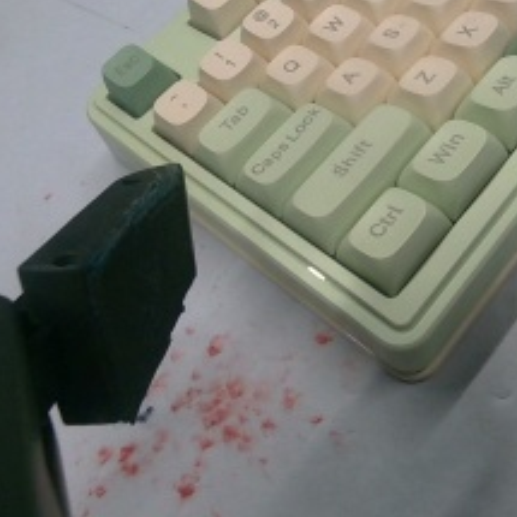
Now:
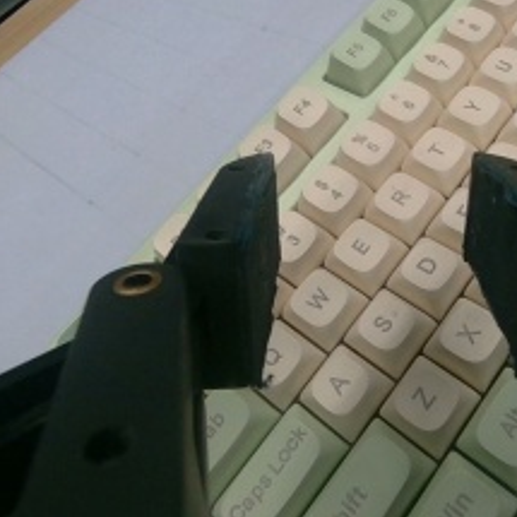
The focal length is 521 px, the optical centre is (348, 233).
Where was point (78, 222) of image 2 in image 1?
[115, 43]
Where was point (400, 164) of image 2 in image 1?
out of view
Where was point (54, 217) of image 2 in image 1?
[92, 41]
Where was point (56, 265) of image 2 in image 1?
[95, 75]
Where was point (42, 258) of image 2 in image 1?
[82, 72]
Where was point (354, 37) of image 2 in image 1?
out of view
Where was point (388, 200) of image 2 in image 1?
out of view
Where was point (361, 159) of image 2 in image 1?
out of view
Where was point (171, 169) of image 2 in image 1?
out of view
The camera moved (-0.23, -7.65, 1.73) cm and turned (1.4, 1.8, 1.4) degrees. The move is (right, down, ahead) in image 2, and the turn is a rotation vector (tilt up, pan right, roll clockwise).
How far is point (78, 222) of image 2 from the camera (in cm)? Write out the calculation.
Match in image 1: (115, 43)
Lens distortion: small
Corrected for the turn = (115, 43) rotated by (-1.4, -1.8, -1.4) degrees = (93, 61)
Disparity in y = 61 - 222 = -161 px
Pixels from centre = 61 - 233 = -172 px
Depth = (focal length * move down - pixels from centre * move ahead) / disparity = (521 * (-7.65) - (-172) * 1.73) / (-161) = (-3985.65 - (-297.56)) / (-161) = -3688.09 / (-161) = 22.9 cm
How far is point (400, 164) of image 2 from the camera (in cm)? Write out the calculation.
Match in image 1: out of view, so can't triangulate
Estimated depth: about 15.8 cm
